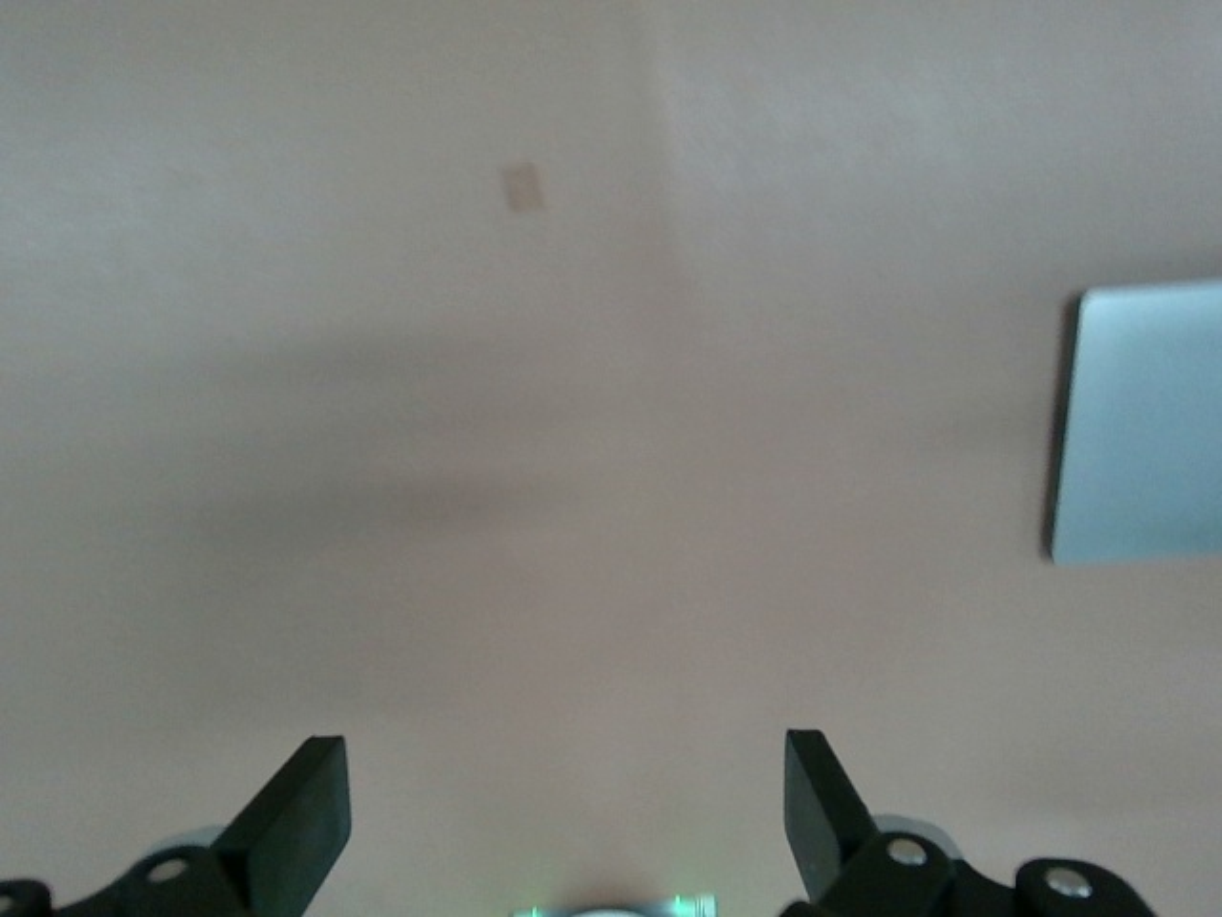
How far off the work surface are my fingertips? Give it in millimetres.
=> I'd estimate 390 millimetres.
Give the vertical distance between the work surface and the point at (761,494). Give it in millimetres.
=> It's 0 millimetres up.
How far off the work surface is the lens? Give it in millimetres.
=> The camera is at 527 millimetres.
